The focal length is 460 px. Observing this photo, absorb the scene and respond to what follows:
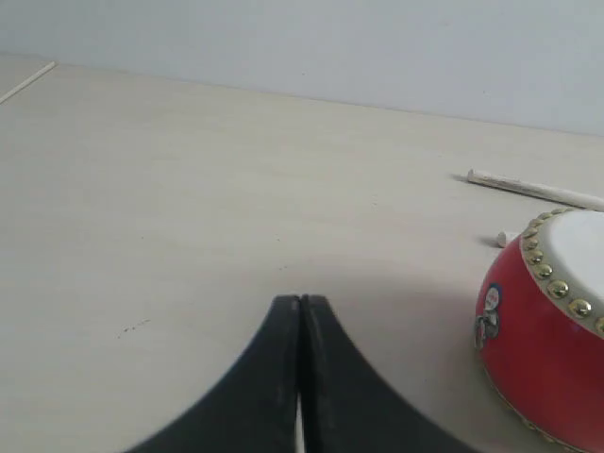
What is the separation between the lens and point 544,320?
25.0cm

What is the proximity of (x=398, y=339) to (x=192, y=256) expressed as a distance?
17.2 cm

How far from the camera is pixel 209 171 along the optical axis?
480 millimetres

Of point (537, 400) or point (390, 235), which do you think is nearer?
point (537, 400)

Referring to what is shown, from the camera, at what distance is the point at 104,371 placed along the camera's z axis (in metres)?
0.287

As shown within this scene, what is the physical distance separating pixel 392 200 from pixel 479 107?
0.279 meters

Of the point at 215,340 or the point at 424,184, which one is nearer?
the point at 215,340

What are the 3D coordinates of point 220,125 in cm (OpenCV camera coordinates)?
(-9.7, -9.7, 56.7)

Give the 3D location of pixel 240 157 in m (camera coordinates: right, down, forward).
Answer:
(-0.066, -0.054, 0.513)

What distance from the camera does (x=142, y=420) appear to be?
266mm

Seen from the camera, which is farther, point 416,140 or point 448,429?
point 416,140

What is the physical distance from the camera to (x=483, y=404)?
299 millimetres

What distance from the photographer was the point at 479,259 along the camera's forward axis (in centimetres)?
41.6

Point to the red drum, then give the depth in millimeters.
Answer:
(547,350), 249 millimeters

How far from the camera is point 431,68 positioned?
0.633m

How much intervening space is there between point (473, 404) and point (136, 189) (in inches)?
13.13

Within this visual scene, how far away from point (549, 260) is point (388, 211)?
0.208 meters

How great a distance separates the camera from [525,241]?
284mm
